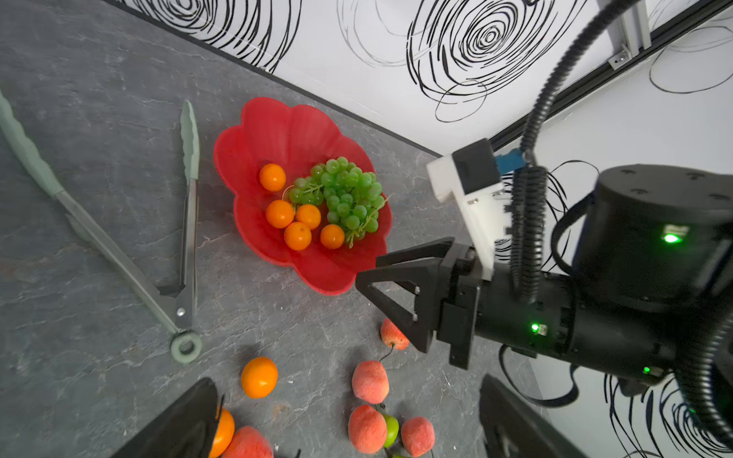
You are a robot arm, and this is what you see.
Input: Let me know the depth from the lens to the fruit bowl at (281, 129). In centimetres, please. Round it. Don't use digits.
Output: Thirty-eight centimetres
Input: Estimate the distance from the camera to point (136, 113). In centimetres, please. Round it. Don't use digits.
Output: Twenty-nine centimetres
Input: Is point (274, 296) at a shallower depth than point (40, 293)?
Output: No
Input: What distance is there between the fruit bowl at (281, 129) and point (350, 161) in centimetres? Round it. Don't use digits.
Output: Twelve centimetres
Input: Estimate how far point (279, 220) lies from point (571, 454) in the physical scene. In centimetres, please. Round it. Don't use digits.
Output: Thirty-one centimetres
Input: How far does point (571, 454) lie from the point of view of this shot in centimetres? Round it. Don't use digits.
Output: Six centimetres
